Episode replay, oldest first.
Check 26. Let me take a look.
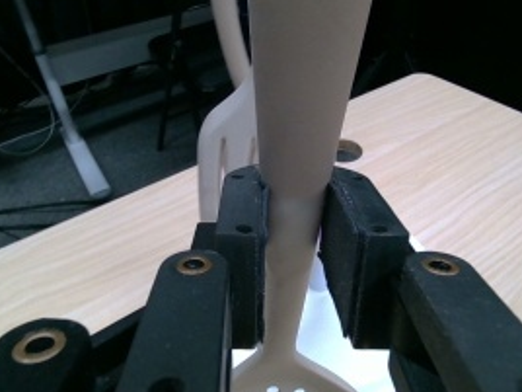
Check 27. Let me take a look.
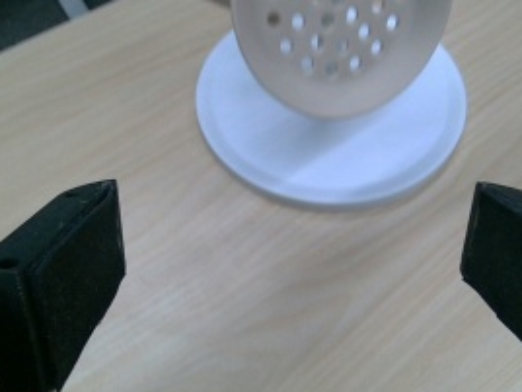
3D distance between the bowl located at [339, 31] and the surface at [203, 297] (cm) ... 17.4
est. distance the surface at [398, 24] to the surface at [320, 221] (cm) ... 13.1
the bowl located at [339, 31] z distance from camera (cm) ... 21.4
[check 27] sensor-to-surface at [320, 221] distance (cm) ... 29.0
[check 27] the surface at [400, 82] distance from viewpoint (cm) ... 22.0
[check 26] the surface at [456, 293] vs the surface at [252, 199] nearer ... surface at [456, 293]
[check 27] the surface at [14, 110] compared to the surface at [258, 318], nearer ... surface at [258, 318]
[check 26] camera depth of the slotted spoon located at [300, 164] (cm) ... 9.1
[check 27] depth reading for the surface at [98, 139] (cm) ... 33.6
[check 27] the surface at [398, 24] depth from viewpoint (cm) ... 21.9
